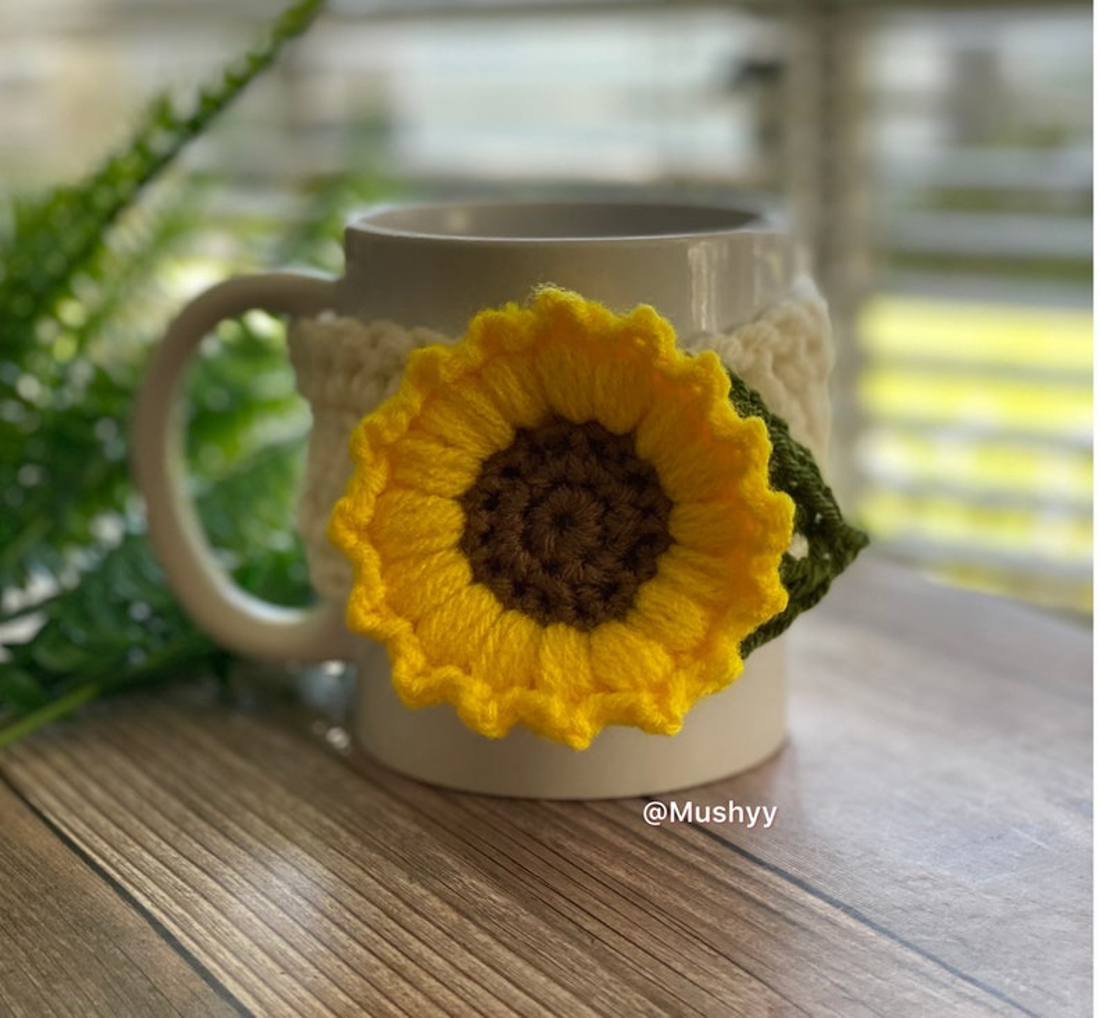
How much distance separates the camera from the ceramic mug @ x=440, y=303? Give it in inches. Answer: Roughly 14.0 in from the viewpoint.
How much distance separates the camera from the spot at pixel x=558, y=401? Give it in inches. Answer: Roughly 13.5 in from the viewpoint.
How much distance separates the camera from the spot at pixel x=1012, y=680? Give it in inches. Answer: Roughly 16.4 in from the viewpoint.
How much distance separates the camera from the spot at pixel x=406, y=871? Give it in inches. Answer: Roughly 13.5 in from the viewpoint.
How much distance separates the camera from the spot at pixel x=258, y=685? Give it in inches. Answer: Roughly 16.7 in from the viewpoint.
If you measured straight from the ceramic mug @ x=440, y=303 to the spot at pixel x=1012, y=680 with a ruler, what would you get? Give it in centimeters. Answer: Straight line: 14.0 cm.
